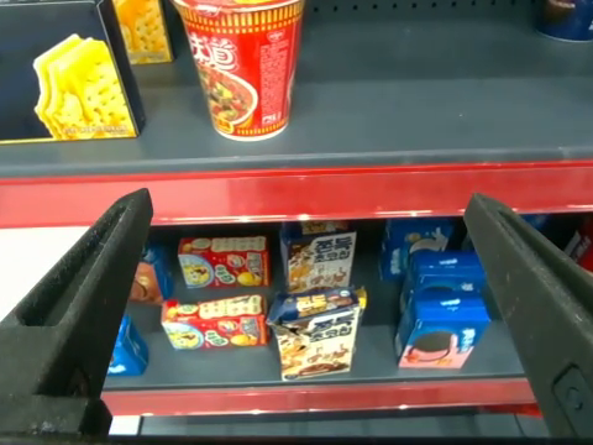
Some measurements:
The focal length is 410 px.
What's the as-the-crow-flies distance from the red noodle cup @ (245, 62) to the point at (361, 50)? Best guess: 21.4 cm.
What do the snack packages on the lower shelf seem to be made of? They seem to be made of thin printed cardboard.
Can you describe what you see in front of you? I see two dark grey shelves with red front edges, stocked with packaged food. The upper shelf holds a cup and some boxes with crackers pictured on them, while the lower one has rows of red, blue and white snack boxes. Two dark gripper fingers reach in from the left and right sides.
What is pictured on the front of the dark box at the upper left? A stack of yellow crackers
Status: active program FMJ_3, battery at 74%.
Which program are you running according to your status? The active program is FMJ_3.
